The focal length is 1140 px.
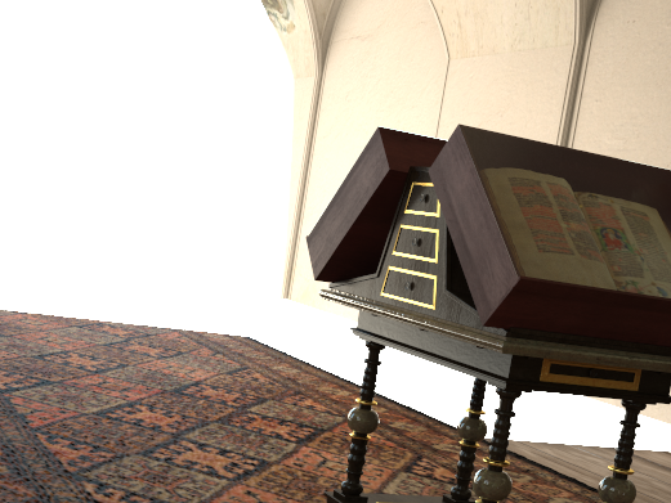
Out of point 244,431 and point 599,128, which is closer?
point 244,431

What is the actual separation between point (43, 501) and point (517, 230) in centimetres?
259

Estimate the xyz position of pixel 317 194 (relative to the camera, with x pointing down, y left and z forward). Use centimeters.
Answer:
(-102, 33, 2091)

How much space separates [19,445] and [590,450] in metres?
5.00

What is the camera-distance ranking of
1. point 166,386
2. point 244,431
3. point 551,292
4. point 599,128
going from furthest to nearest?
point 599,128 > point 166,386 > point 244,431 > point 551,292

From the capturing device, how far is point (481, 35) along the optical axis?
16225 millimetres

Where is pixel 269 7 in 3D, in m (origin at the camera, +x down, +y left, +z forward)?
(-4.65, 1.25, 22.27)

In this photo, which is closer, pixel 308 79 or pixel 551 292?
pixel 551 292

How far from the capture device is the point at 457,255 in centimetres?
440

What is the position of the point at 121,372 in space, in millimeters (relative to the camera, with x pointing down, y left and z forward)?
(1008, 1779, 9453)

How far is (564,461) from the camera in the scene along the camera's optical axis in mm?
8699

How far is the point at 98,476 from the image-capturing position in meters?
5.86

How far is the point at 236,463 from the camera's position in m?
6.67

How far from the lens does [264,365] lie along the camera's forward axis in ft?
37.0

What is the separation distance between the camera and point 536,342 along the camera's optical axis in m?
4.24

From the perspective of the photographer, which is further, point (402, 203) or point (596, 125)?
point (596, 125)

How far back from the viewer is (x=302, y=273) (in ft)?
69.1

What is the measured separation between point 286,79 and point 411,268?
59.8 feet

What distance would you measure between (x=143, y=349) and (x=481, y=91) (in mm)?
7152

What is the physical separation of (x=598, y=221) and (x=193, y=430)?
12.6 feet

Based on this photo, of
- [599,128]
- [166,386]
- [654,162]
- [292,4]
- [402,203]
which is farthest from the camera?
[292,4]

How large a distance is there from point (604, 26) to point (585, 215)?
33.2ft

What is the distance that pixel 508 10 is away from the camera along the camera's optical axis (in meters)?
15.5
